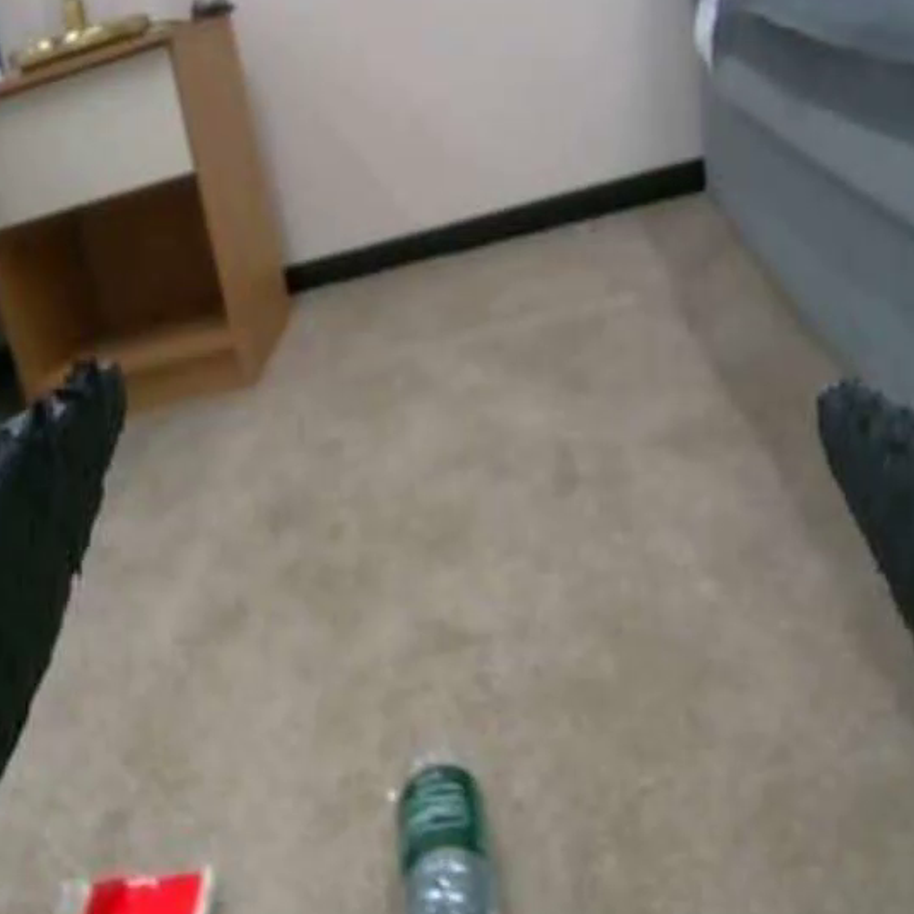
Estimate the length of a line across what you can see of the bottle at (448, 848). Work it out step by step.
Actual size ≈ 5.3 cm
Edges: (399, 855), (487, 843)
Size in pixels = sqrt((487 - 399)^2 + (855 - 843)^2) = 89 px
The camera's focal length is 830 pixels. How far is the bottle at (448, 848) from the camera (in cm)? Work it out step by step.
Depth = focal length * actual size / size in pixels = 830 * 5.3 / 89 = 49.4 cm
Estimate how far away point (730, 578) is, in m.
0.713
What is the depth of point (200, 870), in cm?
60.4
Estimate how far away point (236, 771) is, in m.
0.674
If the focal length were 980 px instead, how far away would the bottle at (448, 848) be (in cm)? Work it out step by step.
Depth = focal length * actual size / size in pixels = 980 * 5.3 / 89 = 58.4 cm
